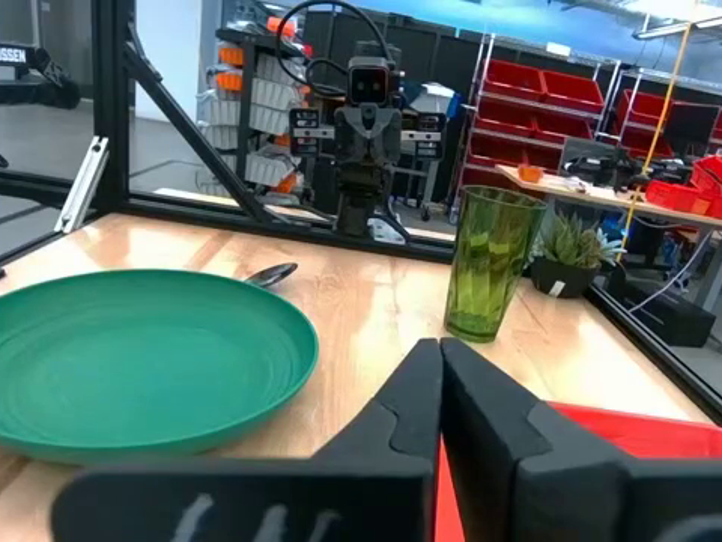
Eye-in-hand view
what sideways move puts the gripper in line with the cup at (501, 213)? Right: 10.3 cm.
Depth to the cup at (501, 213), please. 48.9 cm.
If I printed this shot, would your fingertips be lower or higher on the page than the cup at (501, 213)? Lower.
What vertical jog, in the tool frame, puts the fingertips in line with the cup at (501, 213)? Down: 6.0 cm.
